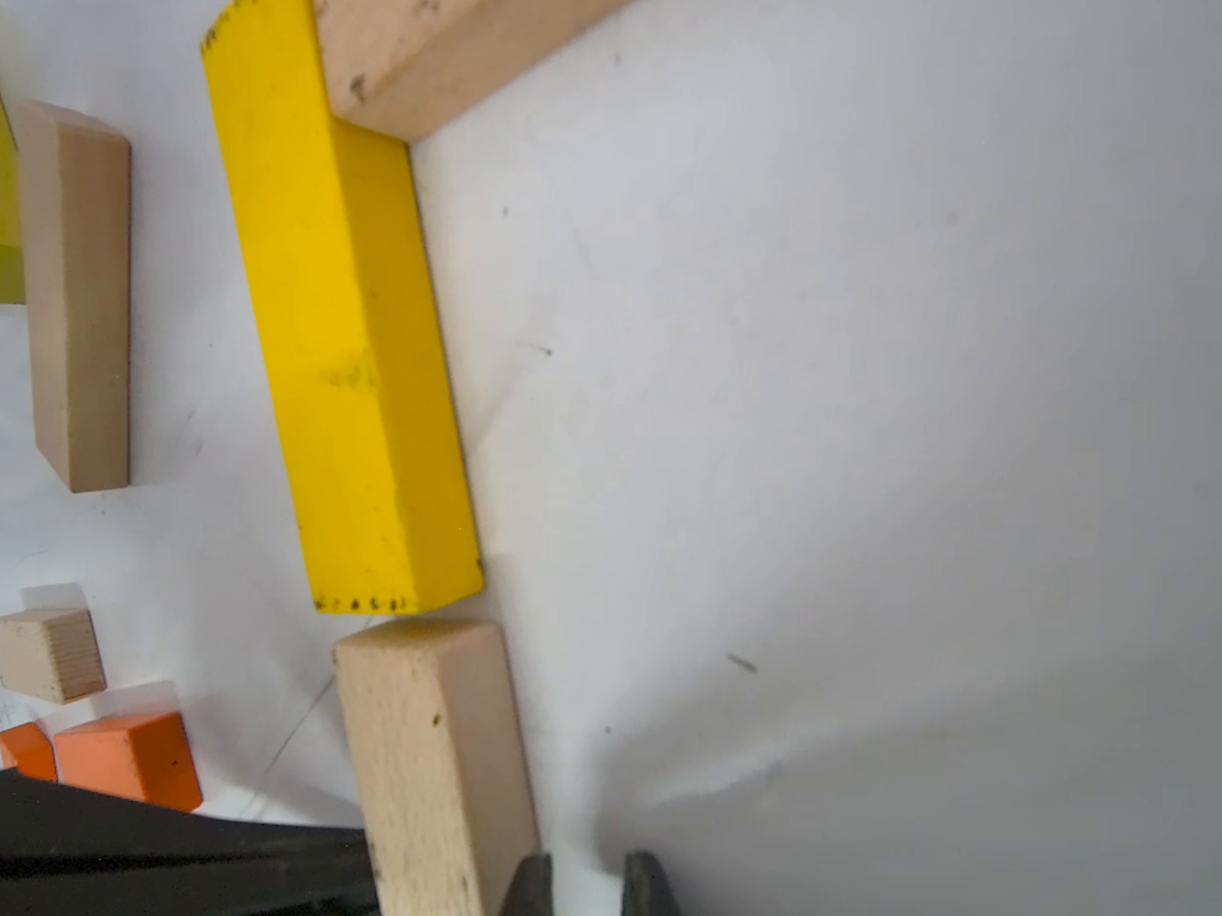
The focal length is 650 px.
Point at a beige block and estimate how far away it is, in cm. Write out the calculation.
Position in the image: (46, 652)
Opposite edges: (35, 609), (57, 702)
Size in the image = √((57 - 35)² + (702 - 609)²) = 96 px
Actual size ≈ 3.1 cm
Distance = focal length · actual size / size in the image = 650 · 3.1 / 96 = 21.0 cm
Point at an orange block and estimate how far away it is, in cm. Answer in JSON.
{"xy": [124, 756], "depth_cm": 18.6}
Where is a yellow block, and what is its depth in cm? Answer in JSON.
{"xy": [324, 200], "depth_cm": 8.8}
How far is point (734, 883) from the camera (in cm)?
8.6
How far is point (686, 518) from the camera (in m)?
0.080
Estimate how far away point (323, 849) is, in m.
0.115
